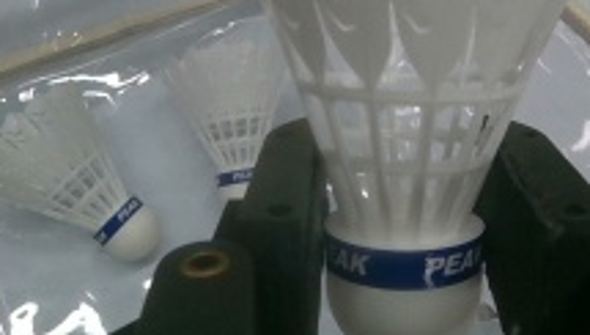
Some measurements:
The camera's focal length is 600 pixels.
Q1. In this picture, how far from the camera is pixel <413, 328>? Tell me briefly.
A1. Seen from the camera, pixel <413, 328> lies at a depth of 3 inches.

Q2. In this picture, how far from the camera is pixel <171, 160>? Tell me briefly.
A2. Seen from the camera, pixel <171, 160> lies at a depth of 12 inches.

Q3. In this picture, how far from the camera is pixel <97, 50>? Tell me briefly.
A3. Seen from the camera, pixel <97, 50> lies at a depth of 13 inches.

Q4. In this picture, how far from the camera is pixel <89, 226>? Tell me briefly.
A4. Seen from the camera, pixel <89, 226> lies at a depth of 11 inches.

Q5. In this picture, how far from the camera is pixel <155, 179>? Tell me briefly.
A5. Seen from the camera, pixel <155, 179> lies at a depth of 12 inches.

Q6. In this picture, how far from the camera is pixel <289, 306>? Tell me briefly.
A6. Seen from the camera, pixel <289, 306> lies at a depth of 3 inches.

